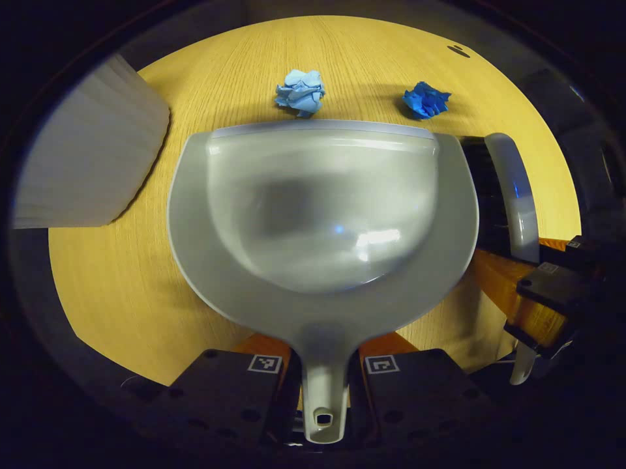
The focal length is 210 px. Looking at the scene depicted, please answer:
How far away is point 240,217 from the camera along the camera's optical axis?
0.143 m

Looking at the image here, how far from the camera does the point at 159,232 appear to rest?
14.9 centimetres

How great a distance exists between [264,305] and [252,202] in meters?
0.079

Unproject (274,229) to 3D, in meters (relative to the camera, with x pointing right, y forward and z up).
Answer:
(-0.027, 0.142, 0.004)

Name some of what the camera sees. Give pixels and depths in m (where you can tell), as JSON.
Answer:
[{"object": "crumpled pale blue paper ball", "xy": [300, 91], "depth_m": 0.122}, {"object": "table", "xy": [122, 286]}, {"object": "dustpan", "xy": [324, 215], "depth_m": 0.141}, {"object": "pale ribbed garbage bin", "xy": [92, 169]}, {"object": "darker blue paper ball", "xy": [426, 101], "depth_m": 0.132}]

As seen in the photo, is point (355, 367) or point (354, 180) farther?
point (354, 180)

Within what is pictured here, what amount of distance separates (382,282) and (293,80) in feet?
0.618

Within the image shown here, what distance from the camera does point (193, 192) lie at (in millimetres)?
130

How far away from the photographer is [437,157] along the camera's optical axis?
135mm

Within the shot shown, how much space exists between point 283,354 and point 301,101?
191mm

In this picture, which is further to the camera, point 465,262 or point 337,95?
point 337,95

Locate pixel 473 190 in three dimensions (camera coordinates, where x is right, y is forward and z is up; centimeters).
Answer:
(11.2, 11.2, 3.6)

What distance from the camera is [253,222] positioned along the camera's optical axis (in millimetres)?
142

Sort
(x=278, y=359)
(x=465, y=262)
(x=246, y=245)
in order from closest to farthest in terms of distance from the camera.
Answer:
(x=278, y=359) → (x=465, y=262) → (x=246, y=245)

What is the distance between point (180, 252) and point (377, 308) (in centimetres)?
12.9

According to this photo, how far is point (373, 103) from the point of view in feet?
0.494

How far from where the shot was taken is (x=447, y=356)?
0.202 ft

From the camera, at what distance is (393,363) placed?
67 millimetres
